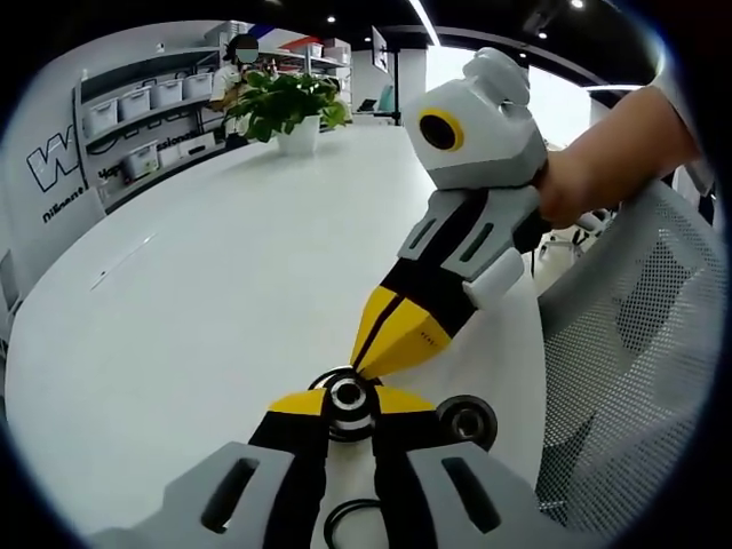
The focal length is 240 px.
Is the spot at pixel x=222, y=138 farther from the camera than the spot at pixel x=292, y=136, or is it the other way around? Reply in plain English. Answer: I'd go with the spot at pixel x=222, y=138.
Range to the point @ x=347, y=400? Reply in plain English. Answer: Its depth is about 12.4 centimetres.
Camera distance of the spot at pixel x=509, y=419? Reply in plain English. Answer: I'd say 11.9 centimetres.
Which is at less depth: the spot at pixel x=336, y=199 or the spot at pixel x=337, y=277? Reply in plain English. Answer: The closer one is the spot at pixel x=337, y=277.
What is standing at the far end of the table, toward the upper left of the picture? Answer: A leafy potted plant
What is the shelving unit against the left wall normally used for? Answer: Storing things
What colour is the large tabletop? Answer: The tabletop is white.
